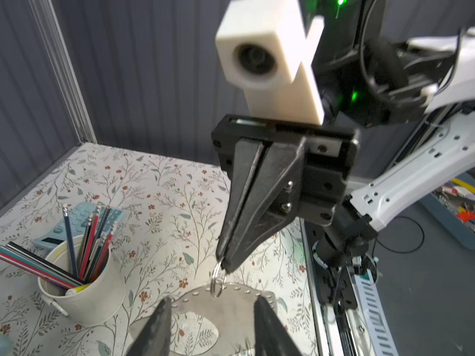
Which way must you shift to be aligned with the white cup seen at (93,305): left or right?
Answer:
left
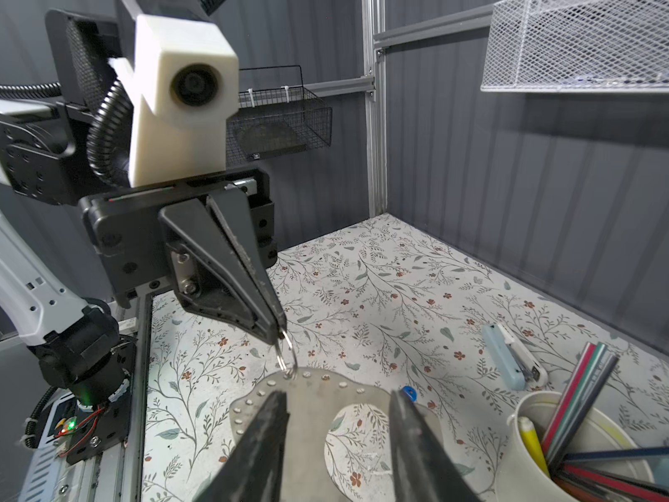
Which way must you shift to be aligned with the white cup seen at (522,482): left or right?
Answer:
right
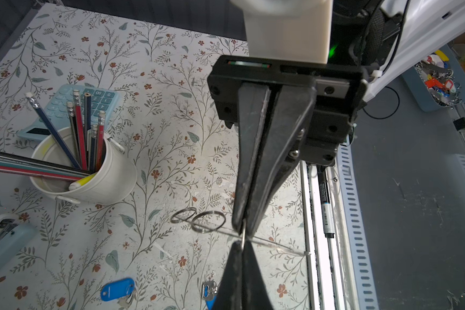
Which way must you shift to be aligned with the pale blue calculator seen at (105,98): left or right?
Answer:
left
